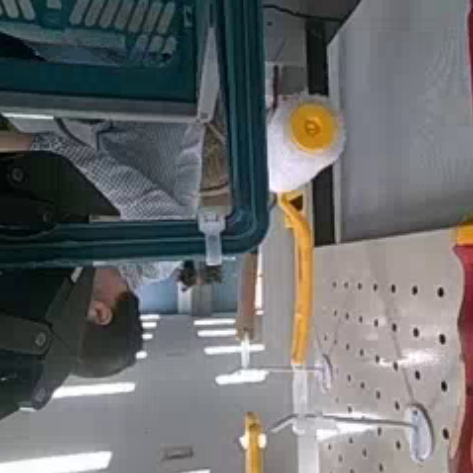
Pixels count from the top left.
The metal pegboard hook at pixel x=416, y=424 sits 29.0 centimeters from the camera.
